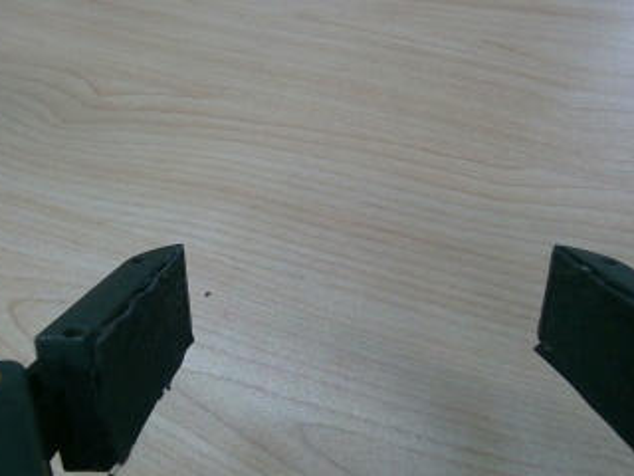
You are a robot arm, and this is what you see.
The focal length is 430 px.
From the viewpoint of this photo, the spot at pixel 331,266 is 15.5cm away.
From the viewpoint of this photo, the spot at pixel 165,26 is 27.0cm away.
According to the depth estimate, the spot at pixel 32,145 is 21.0cm from the camera.
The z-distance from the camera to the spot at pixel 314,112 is 20.9cm.
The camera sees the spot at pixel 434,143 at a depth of 19.0cm.
